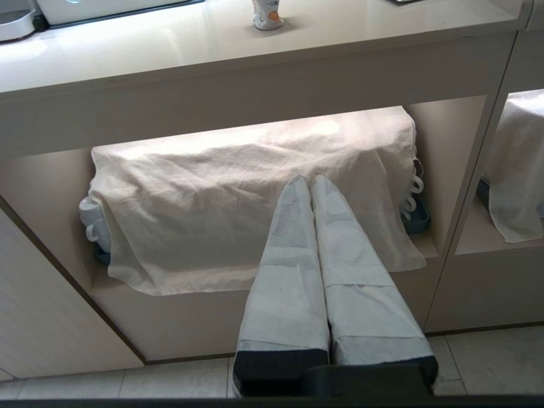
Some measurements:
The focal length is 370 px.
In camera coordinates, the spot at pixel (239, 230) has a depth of 0.835m.
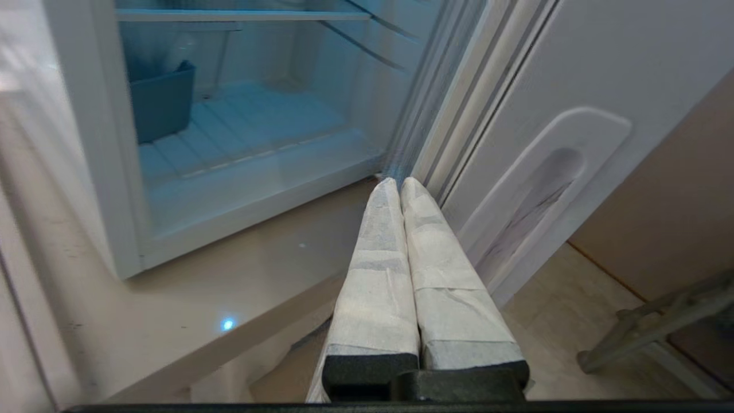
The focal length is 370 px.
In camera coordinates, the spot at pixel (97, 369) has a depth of 0.299m.
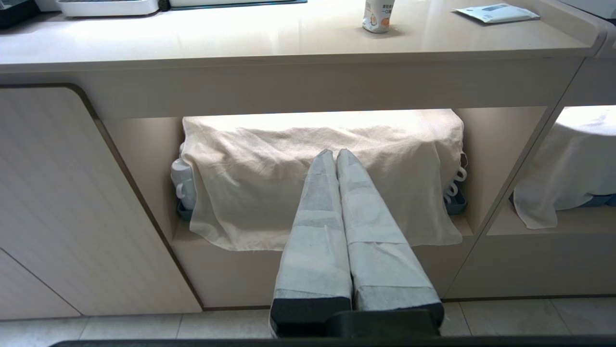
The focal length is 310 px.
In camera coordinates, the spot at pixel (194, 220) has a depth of 0.838m.
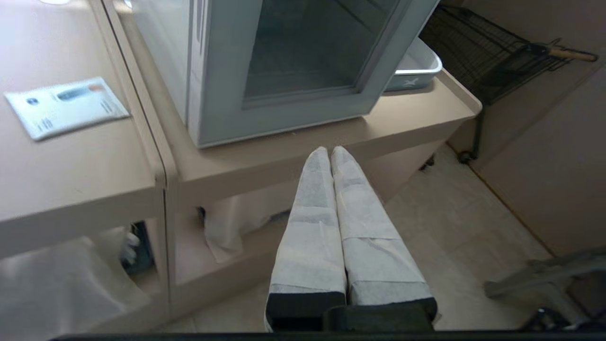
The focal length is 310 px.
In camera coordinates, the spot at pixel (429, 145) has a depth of 1.030m.
